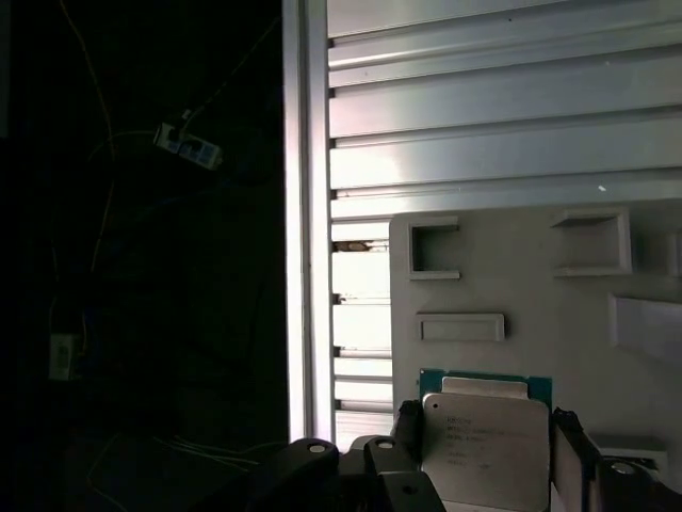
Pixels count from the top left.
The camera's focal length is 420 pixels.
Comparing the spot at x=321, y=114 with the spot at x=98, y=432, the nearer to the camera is the spot at x=321, y=114.
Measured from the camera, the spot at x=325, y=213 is 32.4 cm away.
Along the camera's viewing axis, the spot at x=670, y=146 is 26.8 cm out.
